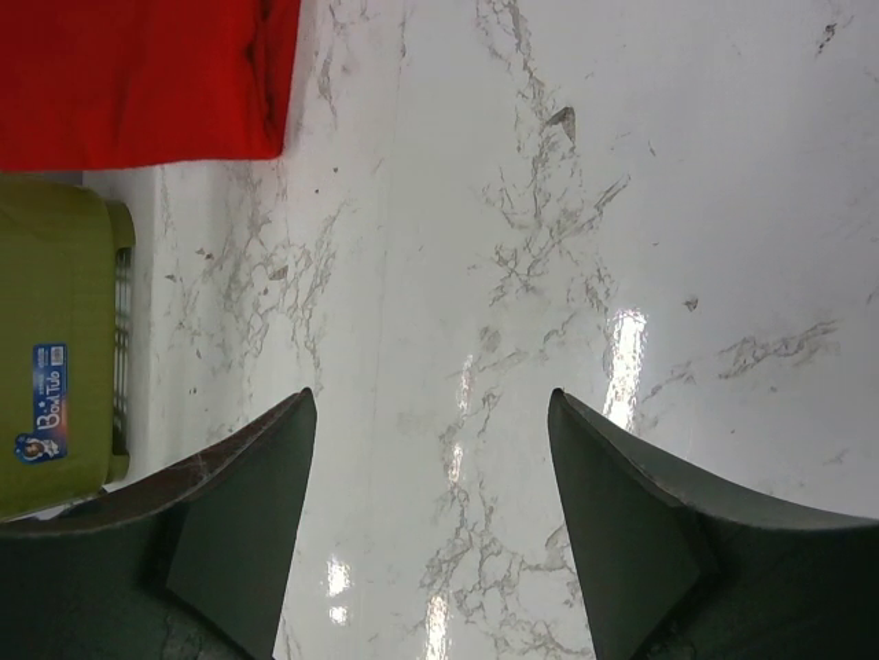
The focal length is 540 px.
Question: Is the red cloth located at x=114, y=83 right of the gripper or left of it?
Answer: left

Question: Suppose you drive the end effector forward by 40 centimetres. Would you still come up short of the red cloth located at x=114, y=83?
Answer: No

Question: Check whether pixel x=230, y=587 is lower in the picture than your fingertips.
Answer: Yes

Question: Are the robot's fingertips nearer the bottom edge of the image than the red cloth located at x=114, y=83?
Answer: Yes

